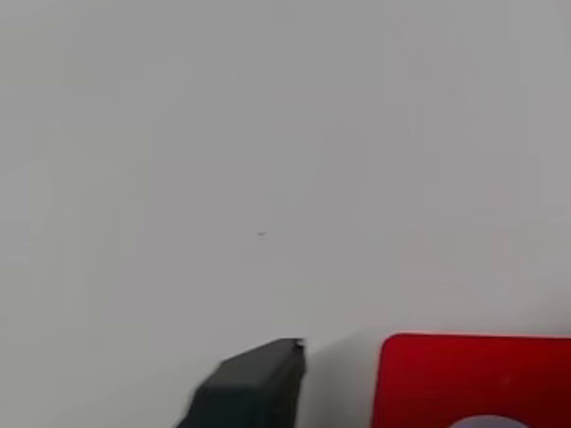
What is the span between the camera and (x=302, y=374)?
0.101 meters

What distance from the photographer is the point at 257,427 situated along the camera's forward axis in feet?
0.245

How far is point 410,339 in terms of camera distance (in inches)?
3.94

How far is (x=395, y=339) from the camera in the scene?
101 millimetres

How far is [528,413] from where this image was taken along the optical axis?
89 mm

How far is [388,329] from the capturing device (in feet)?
0.368

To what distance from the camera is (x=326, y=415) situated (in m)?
0.108
